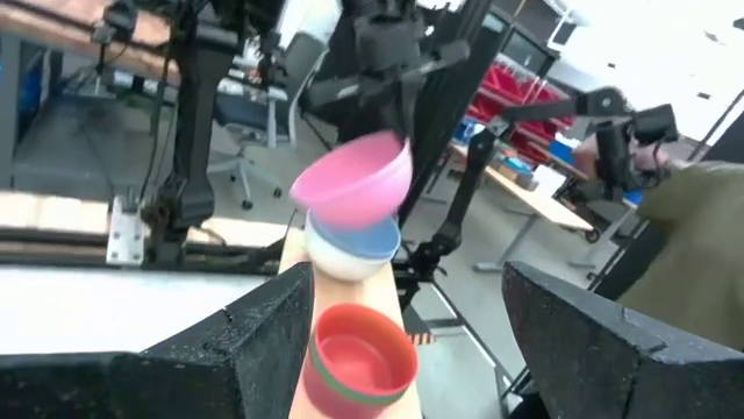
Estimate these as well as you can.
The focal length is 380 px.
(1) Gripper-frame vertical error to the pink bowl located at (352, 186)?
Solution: The up/down move of the end effector in its own frame that lines it up with the pink bowl located at (352, 186) is 5.9 cm down.
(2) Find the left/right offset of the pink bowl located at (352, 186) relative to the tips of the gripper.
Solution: Laterally, the pink bowl lies away from the gripper tips by 3.6 cm left.
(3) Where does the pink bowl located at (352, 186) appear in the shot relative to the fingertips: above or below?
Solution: In the shot, the pink bowl located at (352, 186) is above the fingertips.
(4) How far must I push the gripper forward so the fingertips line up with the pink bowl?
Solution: Ignoring sideways offset, the pink bowl is ahead of the fingertips along the approach axis by 30.5 cm.
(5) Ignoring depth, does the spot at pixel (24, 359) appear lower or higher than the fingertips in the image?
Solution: The spot at pixel (24, 359) is lower in the image.
